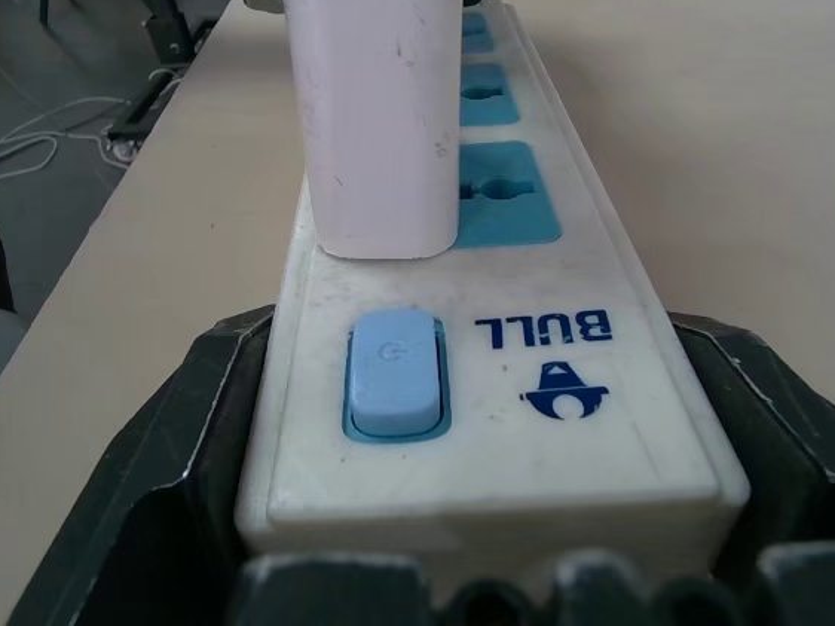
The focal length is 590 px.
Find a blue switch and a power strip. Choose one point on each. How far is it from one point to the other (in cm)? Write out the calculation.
Blue switch: at (394, 391), depth ≈ 6.7 cm
Power strip: at (581, 439), depth ≈ 6.5 cm
Gap across the image ≈ 2.2 cm
Depth gap = 6.7 - 6.5 = 0.2 cm
Straight-line distance = sqrt(gap across the image^2 + depth gap^2) = sqrt(2.2^2 + 0.2^2) = 2.2 cm
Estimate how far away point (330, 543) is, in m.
0.062
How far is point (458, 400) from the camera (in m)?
0.070
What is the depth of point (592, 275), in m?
0.084
